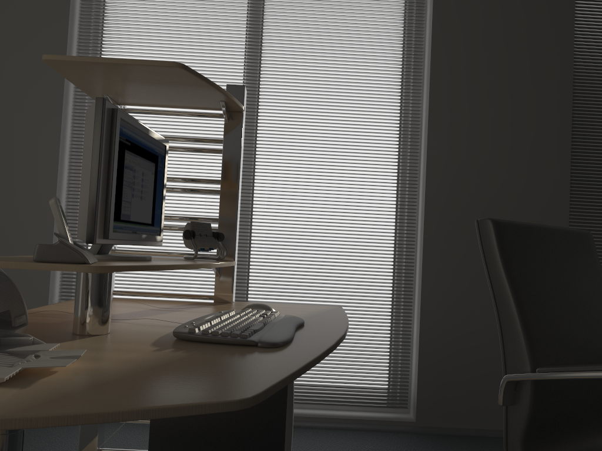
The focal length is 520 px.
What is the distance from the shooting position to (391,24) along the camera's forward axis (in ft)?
10.1

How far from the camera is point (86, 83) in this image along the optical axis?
5.67 feet

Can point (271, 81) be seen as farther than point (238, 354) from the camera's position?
Yes

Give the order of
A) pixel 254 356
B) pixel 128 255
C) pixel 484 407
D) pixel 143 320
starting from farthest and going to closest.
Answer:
pixel 484 407
pixel 128 255
pixel 143 320
pixel 254 356

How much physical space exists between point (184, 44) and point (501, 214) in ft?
6.57

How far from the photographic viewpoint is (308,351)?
3.63ft

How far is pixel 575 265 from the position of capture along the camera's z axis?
1.40 m

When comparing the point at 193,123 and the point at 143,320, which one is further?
the point at 193,123

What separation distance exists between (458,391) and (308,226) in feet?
4.01

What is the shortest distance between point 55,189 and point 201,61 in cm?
109

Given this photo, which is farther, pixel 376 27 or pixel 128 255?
pixel 376 27

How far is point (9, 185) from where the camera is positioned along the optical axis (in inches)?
111

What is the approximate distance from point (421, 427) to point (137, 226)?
1.99 m

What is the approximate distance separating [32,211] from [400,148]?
204 centimetres

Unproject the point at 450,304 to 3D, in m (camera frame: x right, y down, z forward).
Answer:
(0.81, 0.43, 2.83)

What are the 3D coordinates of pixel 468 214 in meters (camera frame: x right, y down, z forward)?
(0.92, -0.06, 2.86)

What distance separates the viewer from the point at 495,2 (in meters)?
2.91

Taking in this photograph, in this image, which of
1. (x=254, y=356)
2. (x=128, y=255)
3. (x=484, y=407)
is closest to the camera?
(x=254, y=356)

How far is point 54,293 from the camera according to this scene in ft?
9.38

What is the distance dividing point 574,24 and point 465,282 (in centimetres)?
157

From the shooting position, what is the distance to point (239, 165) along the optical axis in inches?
78.2

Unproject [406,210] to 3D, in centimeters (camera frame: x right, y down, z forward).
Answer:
(61, -9, 300)

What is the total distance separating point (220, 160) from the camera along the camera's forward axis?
290 cm
